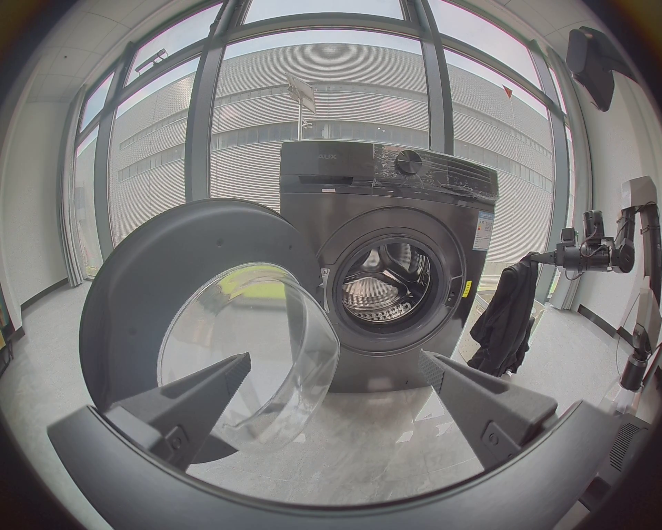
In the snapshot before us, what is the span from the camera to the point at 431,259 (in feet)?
1.51

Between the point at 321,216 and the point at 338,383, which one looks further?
the point at 338,383

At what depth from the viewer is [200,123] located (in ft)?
2.55

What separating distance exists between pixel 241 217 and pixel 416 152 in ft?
1.34

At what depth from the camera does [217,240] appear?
0.18 metres

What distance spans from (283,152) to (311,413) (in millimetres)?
543

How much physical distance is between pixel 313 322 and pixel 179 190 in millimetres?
1384

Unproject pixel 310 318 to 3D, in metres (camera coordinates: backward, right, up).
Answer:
(-0.311, -0.035, -0.095)

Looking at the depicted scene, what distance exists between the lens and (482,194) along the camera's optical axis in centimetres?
36.7

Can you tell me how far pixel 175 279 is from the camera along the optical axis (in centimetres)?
14.4

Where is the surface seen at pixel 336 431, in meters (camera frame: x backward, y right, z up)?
(-0.482, 0.023, -0.573)

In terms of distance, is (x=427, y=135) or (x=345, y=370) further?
(x=427, y=135)

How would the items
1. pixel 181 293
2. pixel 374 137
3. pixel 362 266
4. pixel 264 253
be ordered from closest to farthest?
pixel 181 293 → pixel 264 253 → pixel 362 266 → pixel 374 137

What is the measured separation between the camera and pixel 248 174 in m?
0.98

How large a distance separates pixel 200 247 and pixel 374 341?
0.53 m

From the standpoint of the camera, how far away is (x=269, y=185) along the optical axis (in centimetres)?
101.1

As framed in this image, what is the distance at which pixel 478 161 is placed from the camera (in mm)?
858

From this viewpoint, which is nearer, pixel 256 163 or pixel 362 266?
pixel 362 266

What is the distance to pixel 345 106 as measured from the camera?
0.83m

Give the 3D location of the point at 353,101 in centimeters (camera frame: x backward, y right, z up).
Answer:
(-81.6, 13.9, 95.8)

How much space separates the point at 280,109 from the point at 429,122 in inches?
35.41

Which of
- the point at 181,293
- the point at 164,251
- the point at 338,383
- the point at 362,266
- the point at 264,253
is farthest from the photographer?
the point at 362,266

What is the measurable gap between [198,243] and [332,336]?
26.5 cm
